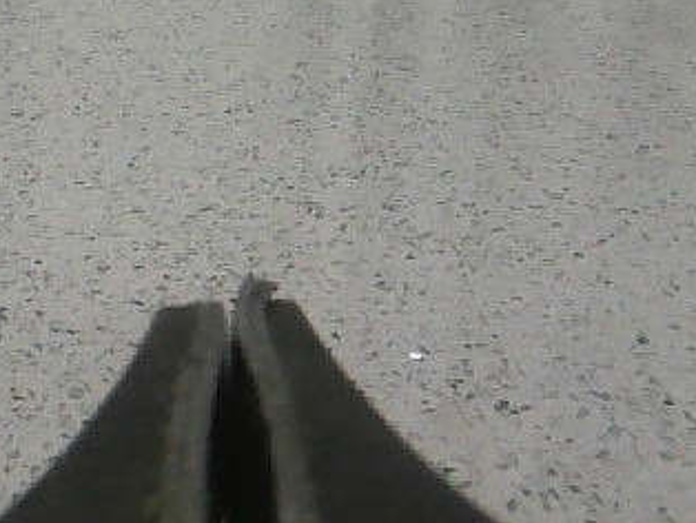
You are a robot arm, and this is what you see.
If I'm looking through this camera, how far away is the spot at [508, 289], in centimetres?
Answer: 26.3 cm
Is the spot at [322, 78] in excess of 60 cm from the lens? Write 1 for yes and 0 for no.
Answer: 0
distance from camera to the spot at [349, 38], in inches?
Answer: 15.2 in
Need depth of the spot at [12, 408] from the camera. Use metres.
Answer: 0.217 m
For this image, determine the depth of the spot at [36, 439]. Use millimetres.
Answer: 210 mm
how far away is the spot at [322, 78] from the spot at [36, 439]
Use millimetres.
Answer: 183 mm
